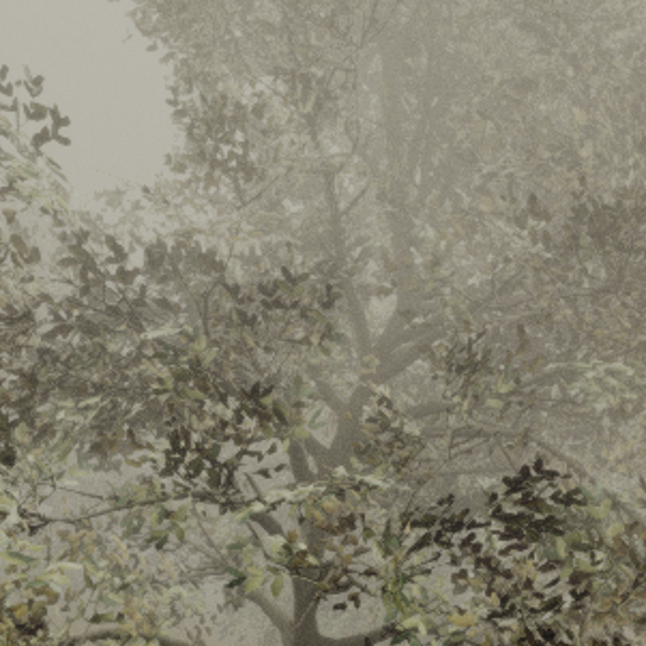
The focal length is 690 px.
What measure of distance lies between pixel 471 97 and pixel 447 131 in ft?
1.88

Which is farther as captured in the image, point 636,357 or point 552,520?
point 636,357

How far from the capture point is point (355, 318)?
945 centimetres

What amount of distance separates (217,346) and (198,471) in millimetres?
1552

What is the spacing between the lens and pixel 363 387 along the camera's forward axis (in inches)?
365

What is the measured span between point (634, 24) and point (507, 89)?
1.80 metres

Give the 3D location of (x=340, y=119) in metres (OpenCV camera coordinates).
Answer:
(0.33, -2.78, 9.96)

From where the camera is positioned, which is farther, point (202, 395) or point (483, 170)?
point (483, 170)

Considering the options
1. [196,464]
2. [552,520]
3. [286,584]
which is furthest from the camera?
[286,584]

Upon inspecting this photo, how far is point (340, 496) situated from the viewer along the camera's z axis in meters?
5.97

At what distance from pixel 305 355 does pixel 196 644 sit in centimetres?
371

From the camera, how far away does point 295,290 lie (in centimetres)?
632

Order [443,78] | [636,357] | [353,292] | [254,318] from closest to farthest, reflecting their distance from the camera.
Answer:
[254,318] → [636,357] → [353,292] → [443,78]

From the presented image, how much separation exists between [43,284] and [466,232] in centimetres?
653

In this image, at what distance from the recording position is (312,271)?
8.95 m

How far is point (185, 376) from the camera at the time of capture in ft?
19.4

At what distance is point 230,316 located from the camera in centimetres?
686

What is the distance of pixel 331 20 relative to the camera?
6998 mm

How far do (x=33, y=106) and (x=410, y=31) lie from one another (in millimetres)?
5738

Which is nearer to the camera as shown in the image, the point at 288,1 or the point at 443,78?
the point at 288,1

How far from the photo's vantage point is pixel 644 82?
780cm

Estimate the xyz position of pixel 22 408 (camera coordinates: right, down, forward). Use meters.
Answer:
(-2.83, 0.88, 7.13)

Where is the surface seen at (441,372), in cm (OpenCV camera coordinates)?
(100, 42, 555)
